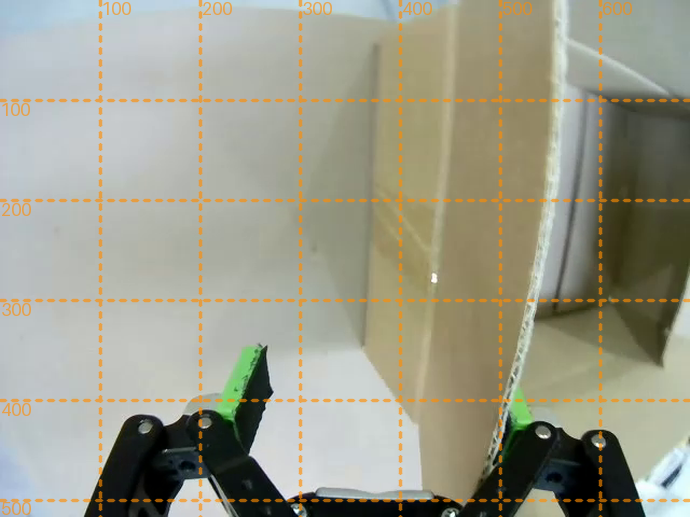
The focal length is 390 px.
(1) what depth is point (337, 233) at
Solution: 29.2 centimetres.
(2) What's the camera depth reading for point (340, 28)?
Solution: About 24.3 centimetres from the camera.
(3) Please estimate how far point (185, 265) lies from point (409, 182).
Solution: Looks like 16.4 centimetres.
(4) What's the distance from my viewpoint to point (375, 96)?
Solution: It's roughly 26.7 centimetres from the lens.
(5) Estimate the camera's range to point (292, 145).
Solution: 26.2 centimetres.
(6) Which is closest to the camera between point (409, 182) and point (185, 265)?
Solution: point (409, 182)
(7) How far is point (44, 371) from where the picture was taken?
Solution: Roughly 24.5 centimetres.
